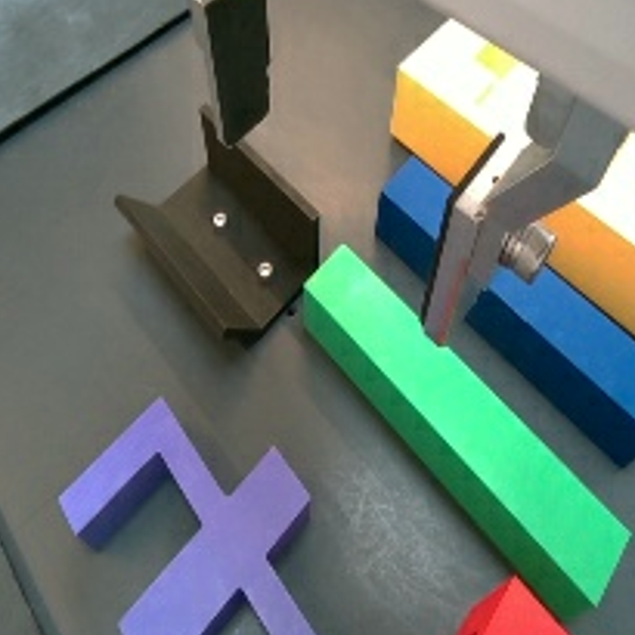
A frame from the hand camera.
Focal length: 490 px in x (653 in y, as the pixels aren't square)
How much distance separates the camera from the green bar near (x=463, y=422)? 269 mm.
Given pixel (x=261, y=469) and pixel (x=367, y=119), return the one closer to the camera. Pixel (x=261, y=469).
Can you tell if pixel (x=339, y=66) is more than 310 mm away from the camera? Answer yes or no. Yes.
Quick one: pixel (x=168, y=103) nearer the lens than pixel (x=534, y=627)? Answer yes or no. No.
